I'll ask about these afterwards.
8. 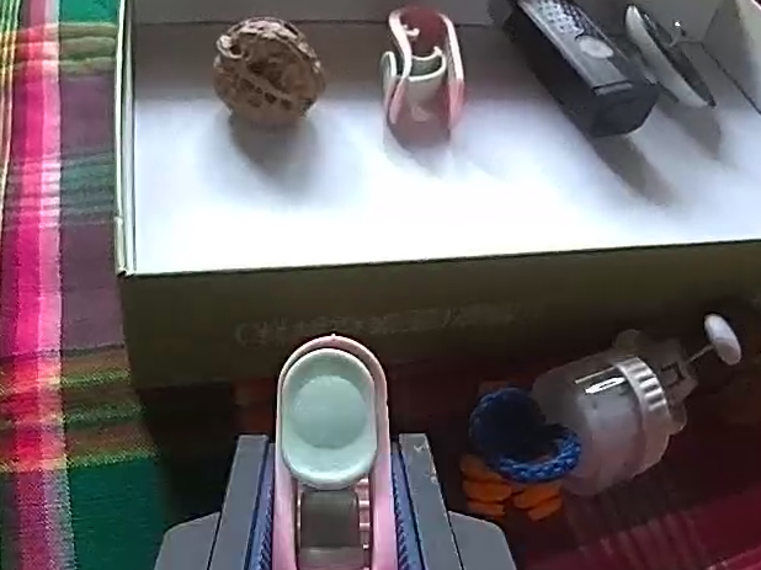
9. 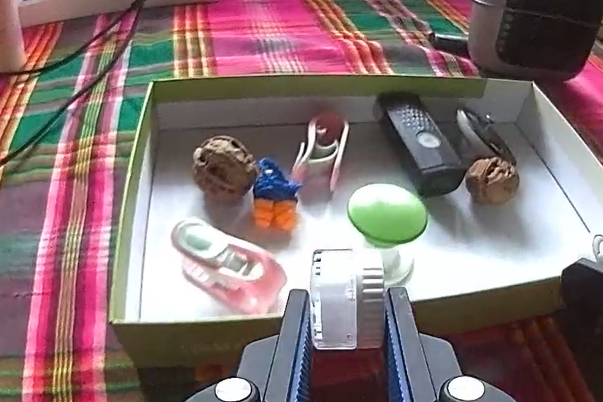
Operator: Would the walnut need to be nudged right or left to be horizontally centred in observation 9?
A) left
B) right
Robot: A
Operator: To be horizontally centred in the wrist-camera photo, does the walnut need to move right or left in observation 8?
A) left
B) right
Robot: B
